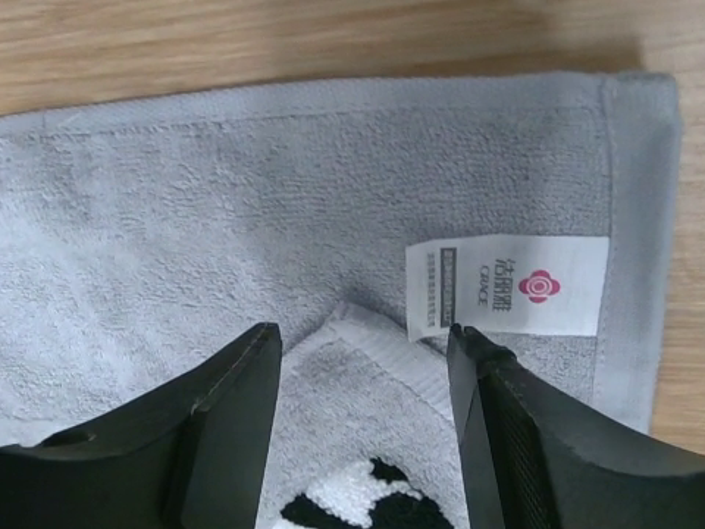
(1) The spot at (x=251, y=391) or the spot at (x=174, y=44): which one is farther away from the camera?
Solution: The spot at (x=174, y=44)
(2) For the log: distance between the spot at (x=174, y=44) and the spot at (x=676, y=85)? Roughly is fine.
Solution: 111 mm
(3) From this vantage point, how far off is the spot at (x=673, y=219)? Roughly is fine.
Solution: 129 mm
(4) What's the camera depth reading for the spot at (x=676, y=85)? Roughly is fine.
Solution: 114 mm
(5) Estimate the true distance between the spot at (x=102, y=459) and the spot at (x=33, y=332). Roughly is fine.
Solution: 174 mm
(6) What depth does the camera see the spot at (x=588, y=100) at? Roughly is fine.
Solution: 120 mm
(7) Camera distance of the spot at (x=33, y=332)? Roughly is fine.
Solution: 206 mm
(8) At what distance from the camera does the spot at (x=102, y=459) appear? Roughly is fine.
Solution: 56 mm
